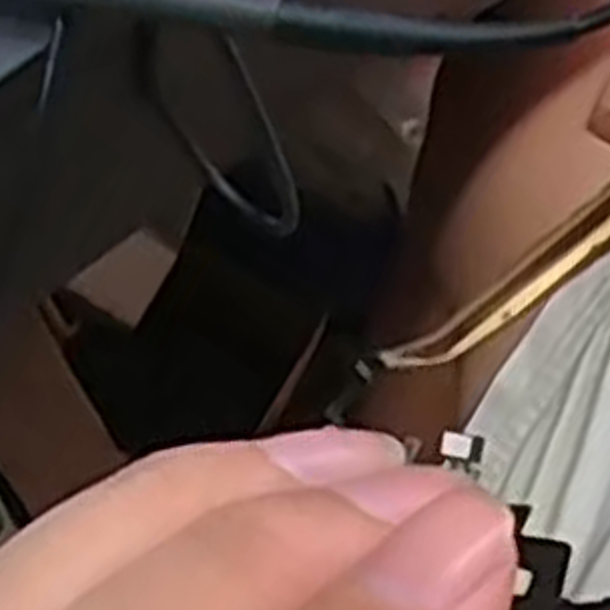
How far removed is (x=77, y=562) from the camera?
0.138 metres

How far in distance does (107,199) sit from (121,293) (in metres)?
0.500

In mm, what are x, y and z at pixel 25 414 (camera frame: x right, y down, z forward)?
(-159, 62, 765)

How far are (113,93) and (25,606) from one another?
0.269 metres

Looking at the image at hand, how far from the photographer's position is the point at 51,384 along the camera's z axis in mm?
766

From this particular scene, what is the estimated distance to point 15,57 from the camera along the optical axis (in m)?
0.319

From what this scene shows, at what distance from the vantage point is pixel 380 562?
0.125 metres

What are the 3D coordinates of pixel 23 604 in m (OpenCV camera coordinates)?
(-0.029, 0.031, 0.135)

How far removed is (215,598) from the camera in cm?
12.7

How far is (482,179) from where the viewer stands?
64.8 cm

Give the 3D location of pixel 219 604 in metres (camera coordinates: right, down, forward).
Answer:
(-0.008, 0.028, 0.127)

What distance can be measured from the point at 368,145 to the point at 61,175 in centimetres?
50.0

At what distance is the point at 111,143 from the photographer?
39.7 cm

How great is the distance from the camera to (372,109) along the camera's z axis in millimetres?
878

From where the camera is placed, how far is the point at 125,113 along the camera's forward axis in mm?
391
